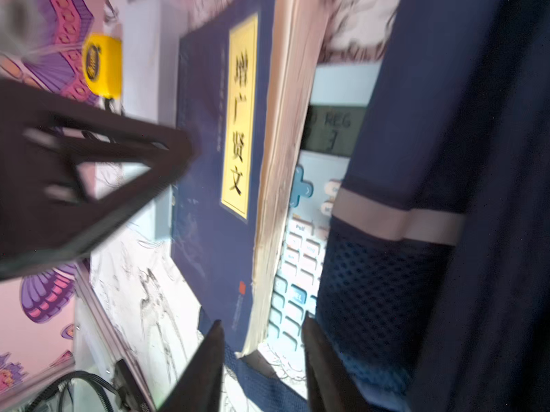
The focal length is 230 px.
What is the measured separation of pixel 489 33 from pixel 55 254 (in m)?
0.15

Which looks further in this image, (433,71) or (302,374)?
(302,374)

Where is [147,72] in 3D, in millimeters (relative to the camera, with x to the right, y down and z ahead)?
(-105, -103, 182)

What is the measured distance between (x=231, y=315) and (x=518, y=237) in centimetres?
13.8

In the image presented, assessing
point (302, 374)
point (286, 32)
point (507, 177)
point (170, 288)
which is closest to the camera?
point (507, 177)

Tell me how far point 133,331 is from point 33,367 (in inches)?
15.97

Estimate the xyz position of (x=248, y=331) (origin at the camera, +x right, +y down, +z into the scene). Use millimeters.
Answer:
(-16, 71, 141)

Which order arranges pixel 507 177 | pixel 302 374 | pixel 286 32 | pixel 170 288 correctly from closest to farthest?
pixel 507 177, pixel 286 32, pixel 302 374, pixel 170 288

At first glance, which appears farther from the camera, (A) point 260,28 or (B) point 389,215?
(A) point 260,28

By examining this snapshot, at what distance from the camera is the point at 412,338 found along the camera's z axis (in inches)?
3.44

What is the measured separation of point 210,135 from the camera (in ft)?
0.49

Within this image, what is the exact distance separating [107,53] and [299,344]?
0.30m

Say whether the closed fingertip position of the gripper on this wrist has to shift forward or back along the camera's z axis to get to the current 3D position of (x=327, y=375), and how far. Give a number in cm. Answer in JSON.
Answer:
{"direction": "back", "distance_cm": 2.8}

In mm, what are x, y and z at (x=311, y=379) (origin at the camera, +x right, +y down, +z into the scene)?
(13, 58, 85)

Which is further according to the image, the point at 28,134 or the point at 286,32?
the point at 286,32

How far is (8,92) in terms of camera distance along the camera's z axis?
74 millimetres

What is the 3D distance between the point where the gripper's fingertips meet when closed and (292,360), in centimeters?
8.9

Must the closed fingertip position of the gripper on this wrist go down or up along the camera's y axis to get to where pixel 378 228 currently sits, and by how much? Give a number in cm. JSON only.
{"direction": "up", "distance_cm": 4.1}

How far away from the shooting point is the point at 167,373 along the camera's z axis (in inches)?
10.99

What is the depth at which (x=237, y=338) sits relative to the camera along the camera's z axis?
148 millimetres

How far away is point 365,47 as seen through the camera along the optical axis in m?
0.12

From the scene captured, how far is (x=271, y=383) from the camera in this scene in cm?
17.6

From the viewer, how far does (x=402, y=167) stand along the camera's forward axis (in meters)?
0.08

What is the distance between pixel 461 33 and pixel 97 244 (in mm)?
138

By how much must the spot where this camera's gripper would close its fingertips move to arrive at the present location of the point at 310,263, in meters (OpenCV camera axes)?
(0.026, -0.019, 0.035)

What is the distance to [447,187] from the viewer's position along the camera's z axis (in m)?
0.08

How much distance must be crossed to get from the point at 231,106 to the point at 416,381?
0.456 ft
